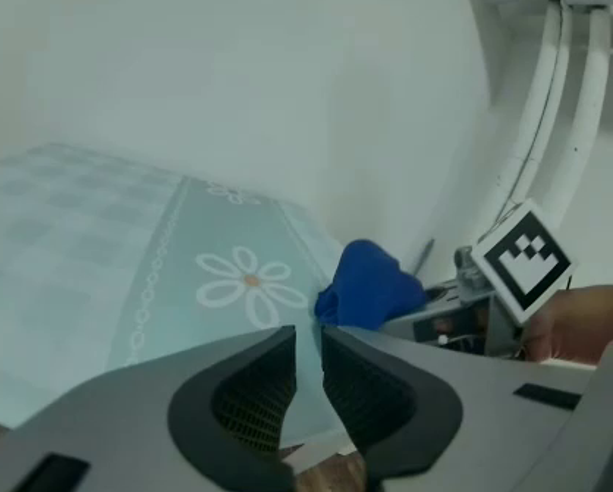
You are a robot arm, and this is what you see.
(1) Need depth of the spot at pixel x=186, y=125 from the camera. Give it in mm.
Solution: 496
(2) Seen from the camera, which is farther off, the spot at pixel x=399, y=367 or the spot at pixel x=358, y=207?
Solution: spot at pixel x=358, y=207
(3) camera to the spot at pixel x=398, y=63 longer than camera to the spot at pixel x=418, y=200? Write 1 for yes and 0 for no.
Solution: 0
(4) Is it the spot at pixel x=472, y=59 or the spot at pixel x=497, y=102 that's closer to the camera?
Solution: spot at pixel x=472, y=59
